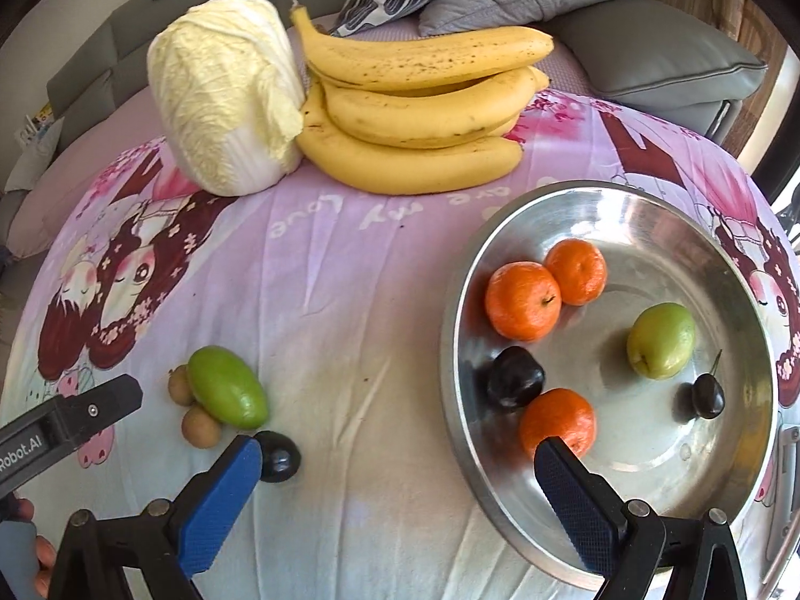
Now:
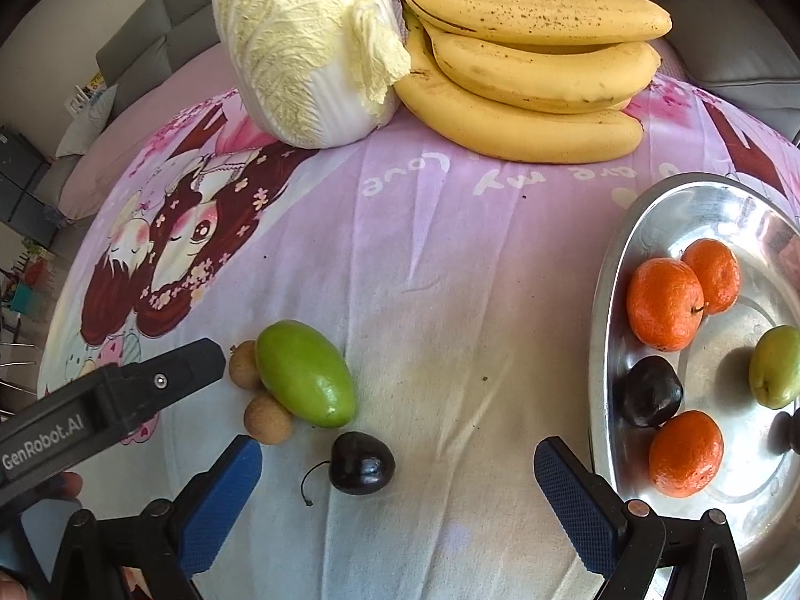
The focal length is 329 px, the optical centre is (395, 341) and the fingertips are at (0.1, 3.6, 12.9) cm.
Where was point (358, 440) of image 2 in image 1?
[270, 437]
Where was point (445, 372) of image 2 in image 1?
[335, 378]
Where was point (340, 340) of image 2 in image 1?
[253, 360]
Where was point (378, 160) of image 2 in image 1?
[284, 205]
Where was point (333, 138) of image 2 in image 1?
[248, 187]
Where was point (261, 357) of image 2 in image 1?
[192, 377]
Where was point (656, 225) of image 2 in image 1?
[516, 235]
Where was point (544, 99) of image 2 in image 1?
[418, 138]
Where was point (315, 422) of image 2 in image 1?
[237, 426]
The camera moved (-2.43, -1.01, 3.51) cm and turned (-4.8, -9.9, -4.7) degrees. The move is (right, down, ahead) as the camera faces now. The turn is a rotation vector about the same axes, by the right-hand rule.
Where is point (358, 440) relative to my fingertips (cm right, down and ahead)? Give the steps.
In image 1: (270, 437)
Lens distortion: too large to triangulate
Estimated depth ≈ 13.0 cm
Right of the camera ≈ -1.5 cm
Down from the camera ≈ 4.1 cm
Offset = (right, down, depth) - fingertips = (-1.5, 4.1, 13.0) - (0.1, 3.6, 12.9) = (-1.6, 0.5, 0.1) cm
Would closing now pinch that exact spot? yes
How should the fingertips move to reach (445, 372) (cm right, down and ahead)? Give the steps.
In image 1: (335, 378)
Lens distortion: small
Corrected for the turn = (335, 378) rotated by (4.8, 9.9, 4.7) degrees = (391, 347)
Parallax in x = 391 - 445 = -54 px
Pixels from centre = 391 - 395 = -4 px
Depth = (focal length × move right - pixels from centre × move ahead) / parallax = (329 × (-2.43) - (-4) × 3.51) / (-54) = (-799.47 - (-14.04)) / (-54) = -785.43 / (-54) = 14.5 cm
Right of the camera = (x - centre x) × depth / focal length = (445 - 395) × 14.5 / 329 = 2.2 cm
Down from the camera = (y - centre y) × depth / focal length = (372 - 341) × 14.5 / 329 = 1.4 cm
Offset = (right, down, depth) - fingertips = (2.2, 1.4, 14.5) - (0.1, 3.6, 12.9) = (2.1, -2.2, 1.6) cm
Would closing now pinch that exact spot? no
